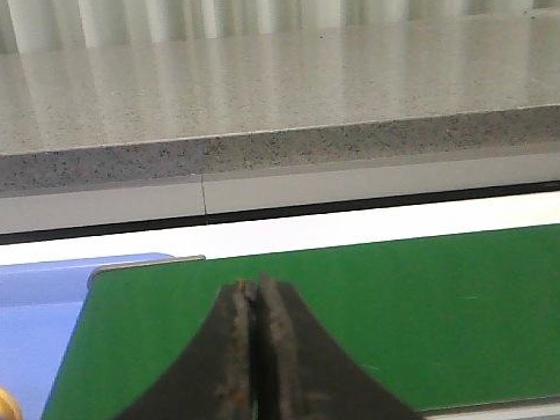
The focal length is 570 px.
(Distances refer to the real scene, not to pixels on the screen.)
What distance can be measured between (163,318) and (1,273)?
0.195 m

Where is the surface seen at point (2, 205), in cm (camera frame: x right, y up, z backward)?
(-26.4, 0.4, -53.5)

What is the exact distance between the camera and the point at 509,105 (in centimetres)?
54.6

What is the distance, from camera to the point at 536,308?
0.315 metres

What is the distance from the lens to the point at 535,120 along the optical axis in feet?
1.793

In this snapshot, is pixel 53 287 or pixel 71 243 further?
pixel 71 243

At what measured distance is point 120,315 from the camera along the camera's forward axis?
326 millimetres

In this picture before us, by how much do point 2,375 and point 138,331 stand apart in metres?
0.135

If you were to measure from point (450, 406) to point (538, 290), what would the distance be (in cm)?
10.7

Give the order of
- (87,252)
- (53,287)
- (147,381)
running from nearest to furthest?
(147,381) → (53,287) → (87,252)

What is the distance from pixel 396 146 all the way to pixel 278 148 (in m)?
0.113

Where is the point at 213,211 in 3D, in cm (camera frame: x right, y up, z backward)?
(-6.6, -0.1, -56.3)

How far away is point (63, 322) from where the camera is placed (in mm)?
426

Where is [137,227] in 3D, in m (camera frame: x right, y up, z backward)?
(-0.143, -0.017, -0.565)

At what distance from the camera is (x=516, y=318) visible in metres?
0.309

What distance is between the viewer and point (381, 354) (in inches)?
11.35

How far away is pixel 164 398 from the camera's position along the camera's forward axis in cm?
7.0

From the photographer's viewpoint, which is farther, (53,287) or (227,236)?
(227,236)

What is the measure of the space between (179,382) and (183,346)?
9.22 inches

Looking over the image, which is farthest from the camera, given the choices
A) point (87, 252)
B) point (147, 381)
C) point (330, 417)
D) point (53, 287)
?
point (87, 252)

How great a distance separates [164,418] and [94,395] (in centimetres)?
23.0

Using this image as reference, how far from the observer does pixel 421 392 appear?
26.5 cm

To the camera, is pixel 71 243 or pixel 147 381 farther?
pixel 71 243
